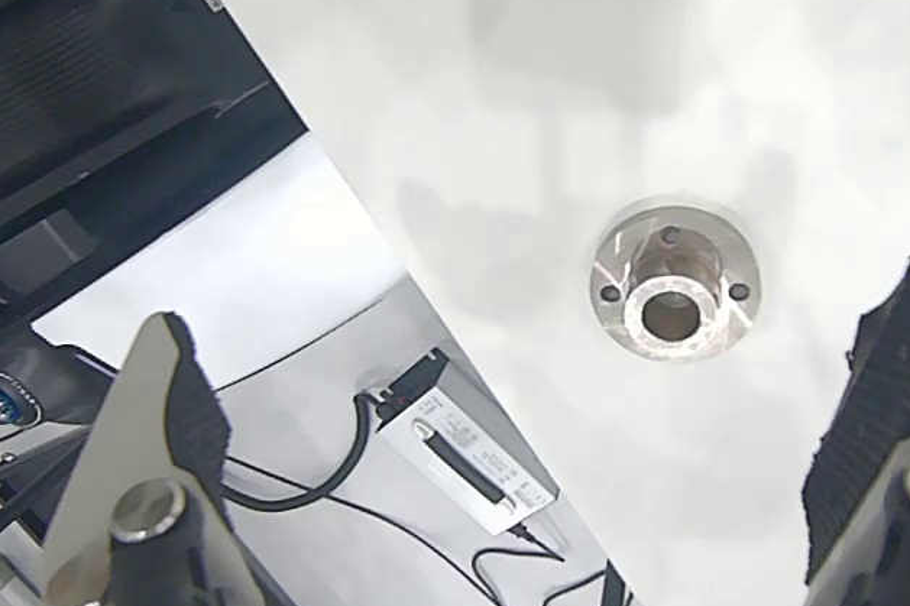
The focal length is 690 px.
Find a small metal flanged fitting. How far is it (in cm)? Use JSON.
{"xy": [672, 274], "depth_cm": 21.4}
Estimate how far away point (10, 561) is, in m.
1.38
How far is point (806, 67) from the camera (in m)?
0.20
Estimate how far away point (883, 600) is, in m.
0.07
